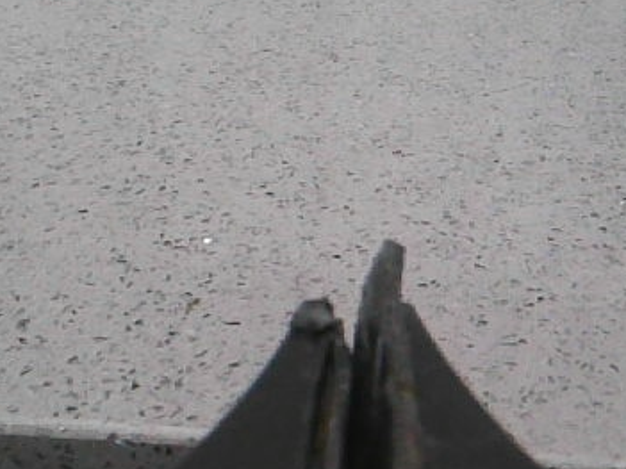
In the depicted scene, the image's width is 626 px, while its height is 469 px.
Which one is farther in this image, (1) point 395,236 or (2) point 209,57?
(2) point 209,57

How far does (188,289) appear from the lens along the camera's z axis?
0.23m

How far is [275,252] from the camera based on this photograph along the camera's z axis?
0.808ft

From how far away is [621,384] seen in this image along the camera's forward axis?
0.21 m

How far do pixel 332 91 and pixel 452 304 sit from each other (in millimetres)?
131

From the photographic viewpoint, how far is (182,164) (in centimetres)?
28.4

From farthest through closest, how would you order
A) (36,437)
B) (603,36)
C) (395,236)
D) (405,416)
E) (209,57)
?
(603,36) > (209,57) > (395,236) > (36,437) > (405,416)

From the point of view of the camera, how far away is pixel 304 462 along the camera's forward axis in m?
0.07

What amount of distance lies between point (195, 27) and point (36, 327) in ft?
0.66

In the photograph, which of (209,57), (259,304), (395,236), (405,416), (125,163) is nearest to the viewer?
(405,416)

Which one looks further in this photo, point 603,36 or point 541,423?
point 603,36

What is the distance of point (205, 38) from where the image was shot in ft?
1.22

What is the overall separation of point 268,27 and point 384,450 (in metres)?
0.32

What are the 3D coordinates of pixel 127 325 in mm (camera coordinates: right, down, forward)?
(-45, 22, 219)

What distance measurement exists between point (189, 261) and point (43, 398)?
0.06 meters

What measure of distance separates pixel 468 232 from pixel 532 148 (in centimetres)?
6.2

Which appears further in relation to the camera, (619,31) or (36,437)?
(619,31)

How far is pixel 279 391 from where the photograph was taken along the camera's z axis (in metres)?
0.09

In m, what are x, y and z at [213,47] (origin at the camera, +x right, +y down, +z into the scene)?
(-0.042, -0.079, 0.365)

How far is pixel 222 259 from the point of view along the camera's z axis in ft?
0.80

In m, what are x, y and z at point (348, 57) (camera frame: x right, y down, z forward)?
(0.015, -0.074, 0.362)

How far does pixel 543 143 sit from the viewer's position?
11.98 inches

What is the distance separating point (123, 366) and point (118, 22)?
21.8 centimetres
